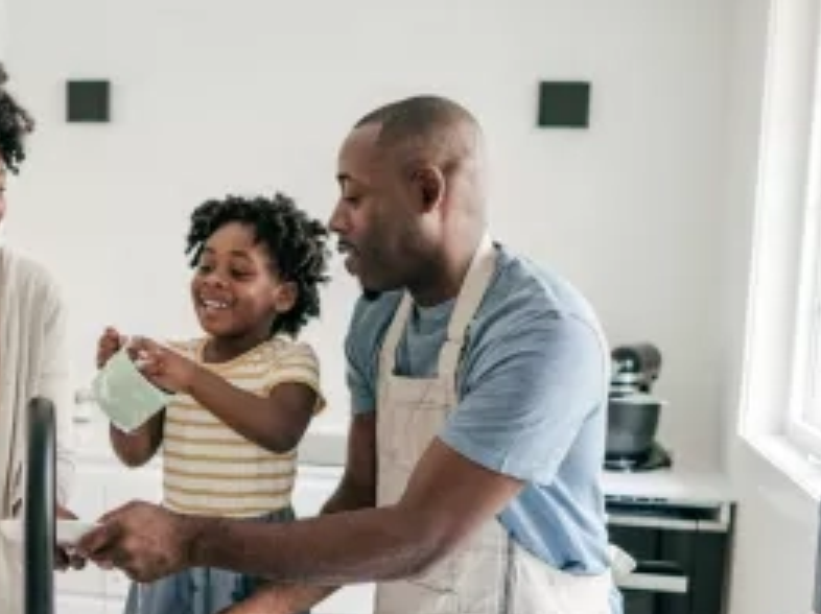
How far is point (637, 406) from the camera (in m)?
2.97
